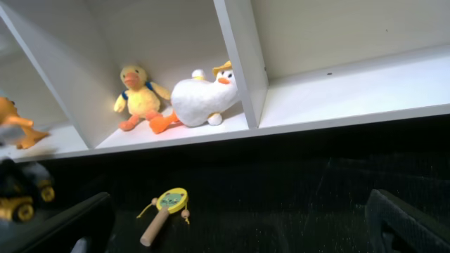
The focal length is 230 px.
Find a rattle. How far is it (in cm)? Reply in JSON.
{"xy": [171, 202], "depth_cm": 34.1}
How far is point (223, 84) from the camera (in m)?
0.338
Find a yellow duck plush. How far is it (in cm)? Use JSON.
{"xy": [138, 95], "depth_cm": 47.0}
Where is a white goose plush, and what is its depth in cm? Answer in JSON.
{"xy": [202, 98], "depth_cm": 34.5}
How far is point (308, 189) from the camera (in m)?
0.309
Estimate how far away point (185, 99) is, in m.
0.353
